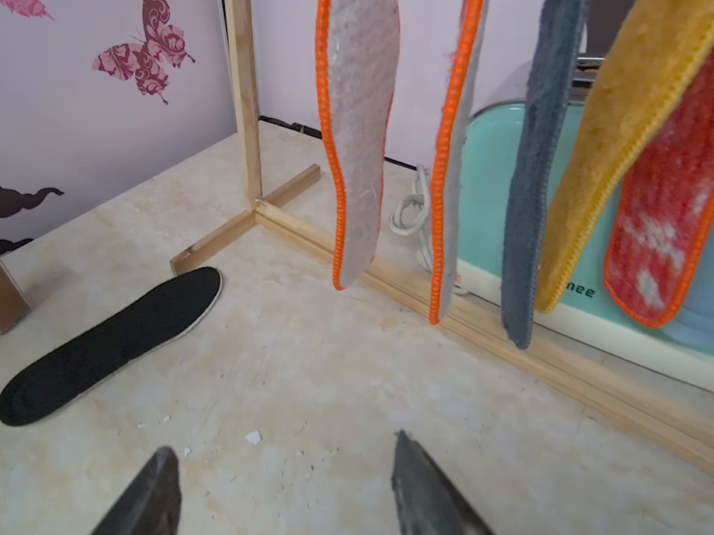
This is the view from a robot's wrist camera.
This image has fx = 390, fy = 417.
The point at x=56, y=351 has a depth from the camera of 35.1 centimeters.
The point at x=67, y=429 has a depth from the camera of 31.2 centimeters.
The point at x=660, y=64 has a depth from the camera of 21.9 centimeters.
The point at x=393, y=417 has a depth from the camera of 34.6 centimeters.
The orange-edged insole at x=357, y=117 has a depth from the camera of 19.9 centimeters.
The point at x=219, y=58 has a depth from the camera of 71.2 centimeters.
